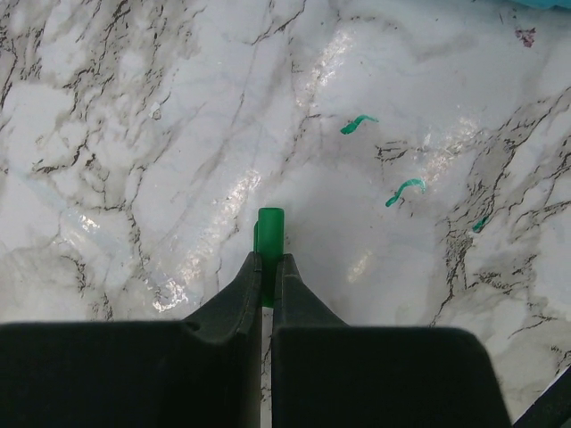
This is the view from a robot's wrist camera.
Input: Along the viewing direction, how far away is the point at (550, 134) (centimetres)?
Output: Depth: 14.3 cm.
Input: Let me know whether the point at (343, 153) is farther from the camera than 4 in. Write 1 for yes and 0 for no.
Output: 1
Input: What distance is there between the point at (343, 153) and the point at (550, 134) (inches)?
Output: 3.4 in or so.
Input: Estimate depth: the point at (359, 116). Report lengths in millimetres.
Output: About 147 mm.
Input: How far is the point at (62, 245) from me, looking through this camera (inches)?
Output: Maybe 6.4 in.
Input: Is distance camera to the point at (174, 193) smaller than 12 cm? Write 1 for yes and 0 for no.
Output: 0
